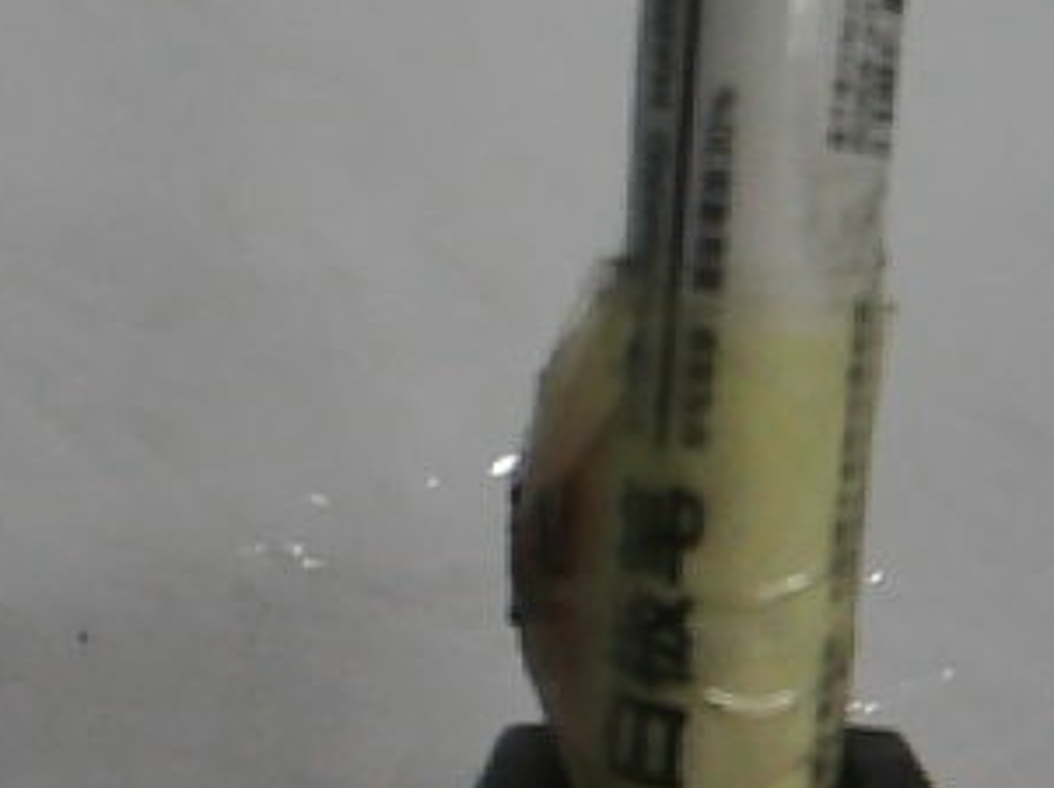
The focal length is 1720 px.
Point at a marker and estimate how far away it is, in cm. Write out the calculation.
Pixel: (691, 485)
Opposite edges: (536, 414), (871, 443)
Size in the image = sqrt((871 - 536)**2 + (443 - 414)**2) = 336 px
Actual size ~ 1.8 cm
Distance = focal length * actual size / size in the image = 1720 * 1.8 / 336 = 9.2 cm
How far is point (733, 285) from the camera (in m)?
0.09
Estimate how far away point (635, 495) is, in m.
0.09
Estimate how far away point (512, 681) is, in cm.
20.2
